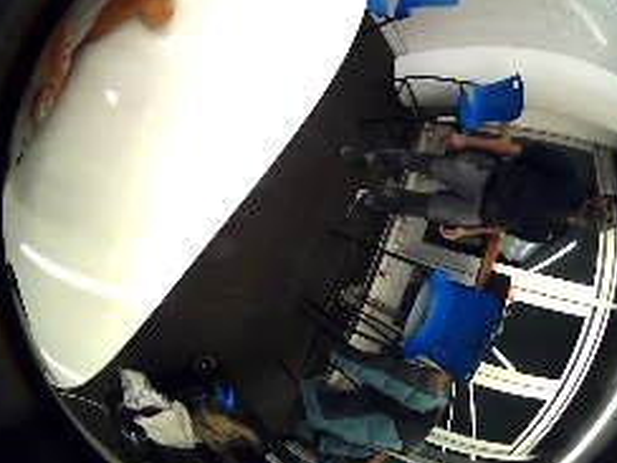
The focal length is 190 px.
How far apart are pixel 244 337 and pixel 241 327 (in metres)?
0.086

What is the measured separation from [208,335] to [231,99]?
1104 mm

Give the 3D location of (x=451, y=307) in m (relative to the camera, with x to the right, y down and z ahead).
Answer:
(0.638, 0.375, 0.680)

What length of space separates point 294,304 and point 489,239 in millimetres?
1441

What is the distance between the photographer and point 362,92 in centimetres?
118.2

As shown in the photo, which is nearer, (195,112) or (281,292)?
(195,112)

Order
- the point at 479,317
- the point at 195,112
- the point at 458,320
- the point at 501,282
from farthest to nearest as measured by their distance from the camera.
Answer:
the point at 501,282 → the point at 458,320 → the point at 479,317 → the point at 195,112

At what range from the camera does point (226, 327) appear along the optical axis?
3.129ft

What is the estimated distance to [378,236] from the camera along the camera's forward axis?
187.4cm

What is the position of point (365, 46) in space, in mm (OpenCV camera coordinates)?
(397, -1525, 1050)

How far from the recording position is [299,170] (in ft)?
3.425

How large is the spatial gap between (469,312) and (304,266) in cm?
98.0

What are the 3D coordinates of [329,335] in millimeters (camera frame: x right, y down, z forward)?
(109, 629, 1061)

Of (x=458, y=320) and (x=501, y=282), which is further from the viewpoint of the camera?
(x=501, y=282)

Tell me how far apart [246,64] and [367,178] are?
1.530 m

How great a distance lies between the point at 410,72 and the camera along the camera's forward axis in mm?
1096

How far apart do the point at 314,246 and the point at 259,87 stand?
117.6 cm

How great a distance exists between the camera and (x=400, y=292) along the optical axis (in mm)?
1854

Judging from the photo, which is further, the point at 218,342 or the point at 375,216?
the point at 375,216

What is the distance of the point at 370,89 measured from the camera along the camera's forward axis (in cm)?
122.6

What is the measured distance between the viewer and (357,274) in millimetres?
1758

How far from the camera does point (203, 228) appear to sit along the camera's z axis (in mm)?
143

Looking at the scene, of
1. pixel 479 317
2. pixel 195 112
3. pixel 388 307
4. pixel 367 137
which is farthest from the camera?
pixel 388 307
